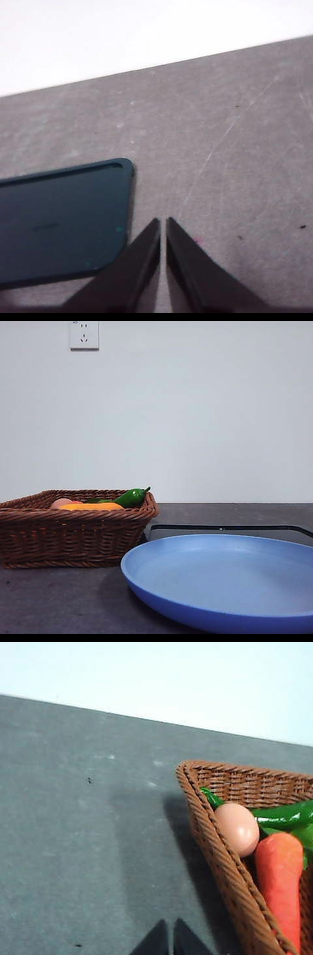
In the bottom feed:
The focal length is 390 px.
What depth would a depth sensor at the camera report for the orange carrot seen at (280, 888)? Measure in inches.
12
Which side would I find the brown wicker basket seen at (238, 880) on relative to my fingers, left or right?
right
Is the round pinkish-orange fruit seen at (236, 829) further left than the gripper is? Reply YES or NO.
NO
left or right of the jaws: the green pepper seen at (301, 813)
right
What distance along the pointing axis separates the jaws from the round pinkish-orange fruit seen at (236, 829)? Measure in inches.
9
How far is the orange carrot seen at (280, 888) laterally from where the fingertips are? Measure in inches. Count left as positive.
-3
How far must the jaws travel forward to reach the level of the brown wicker basket seen at (238, 880)? Measure in inches.
5
What's the distance to the green pepper seen at (301, 813) from the camera position? Measure in inches.
16
